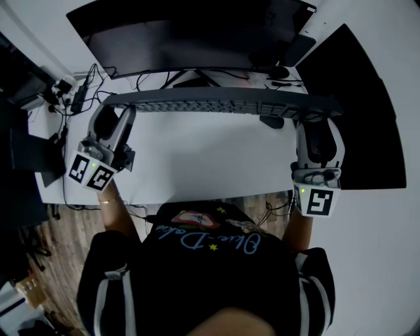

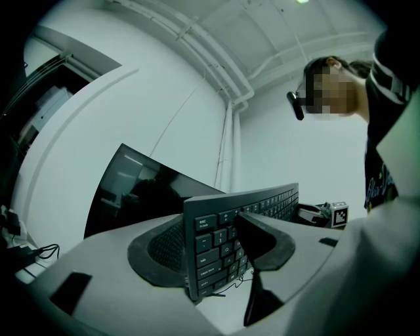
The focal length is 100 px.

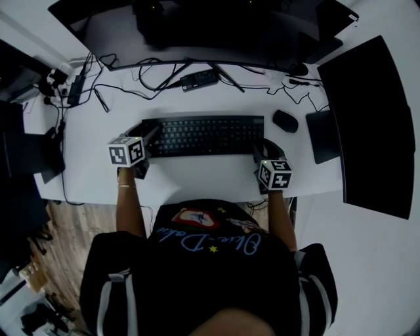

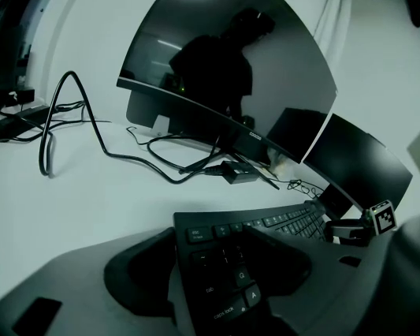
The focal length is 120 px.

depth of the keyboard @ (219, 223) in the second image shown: 8.7 cm.
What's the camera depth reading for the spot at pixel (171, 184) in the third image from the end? 29.7 cm.
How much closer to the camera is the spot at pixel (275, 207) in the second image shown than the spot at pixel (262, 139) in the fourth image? 17.1 cm.
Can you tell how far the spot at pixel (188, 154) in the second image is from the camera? 67.5 cm.
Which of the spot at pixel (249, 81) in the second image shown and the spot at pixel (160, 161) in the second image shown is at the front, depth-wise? The spot at pixel (160, 161) in the second image shown.
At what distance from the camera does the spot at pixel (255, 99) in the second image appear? 175.2 cm.
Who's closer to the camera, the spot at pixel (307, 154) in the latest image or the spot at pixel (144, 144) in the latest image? The spot at pixel (144, 144) in the latest image.
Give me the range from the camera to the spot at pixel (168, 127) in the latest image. 29.6 cm.
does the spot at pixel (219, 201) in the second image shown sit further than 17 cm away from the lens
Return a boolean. False
